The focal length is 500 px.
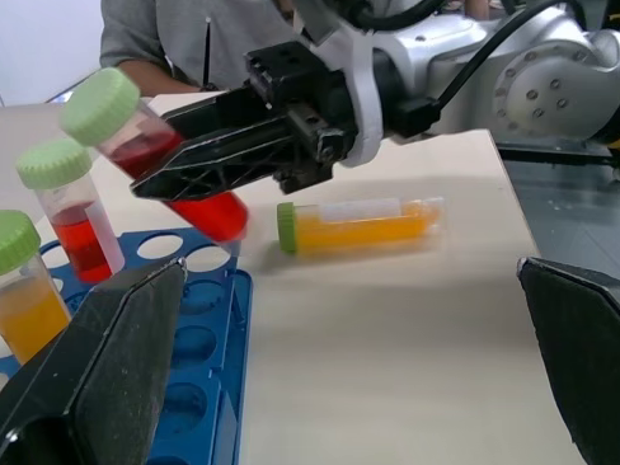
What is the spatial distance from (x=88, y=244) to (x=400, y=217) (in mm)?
203

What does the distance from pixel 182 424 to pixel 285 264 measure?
0.507 feet

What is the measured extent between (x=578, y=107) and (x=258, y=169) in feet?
0.559

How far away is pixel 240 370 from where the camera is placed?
0.881ft

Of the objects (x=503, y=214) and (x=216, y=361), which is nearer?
(x=216, y=361)

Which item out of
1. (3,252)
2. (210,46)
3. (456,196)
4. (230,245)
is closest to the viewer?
(3,252)

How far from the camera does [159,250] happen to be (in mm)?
317

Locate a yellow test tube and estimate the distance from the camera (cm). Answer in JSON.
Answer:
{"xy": [358, 225], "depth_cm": 35.3}

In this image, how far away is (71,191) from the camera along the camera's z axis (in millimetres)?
258

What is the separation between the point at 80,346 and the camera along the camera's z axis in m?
0.066

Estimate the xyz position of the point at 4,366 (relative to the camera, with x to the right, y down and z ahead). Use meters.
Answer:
(-0.153, 0.067, 0.247)

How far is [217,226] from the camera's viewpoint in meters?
0.279

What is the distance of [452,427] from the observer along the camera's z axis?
23.5 cm

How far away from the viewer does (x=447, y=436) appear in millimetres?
232

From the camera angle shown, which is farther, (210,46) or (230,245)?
(210,46)

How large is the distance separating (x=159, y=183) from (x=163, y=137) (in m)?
0.021

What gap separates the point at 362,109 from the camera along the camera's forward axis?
23.9cm

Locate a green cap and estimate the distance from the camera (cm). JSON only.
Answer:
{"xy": [55, 164], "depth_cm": 25.2}

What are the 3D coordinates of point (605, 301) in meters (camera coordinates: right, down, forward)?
(0.044, 0.010, 0.074)
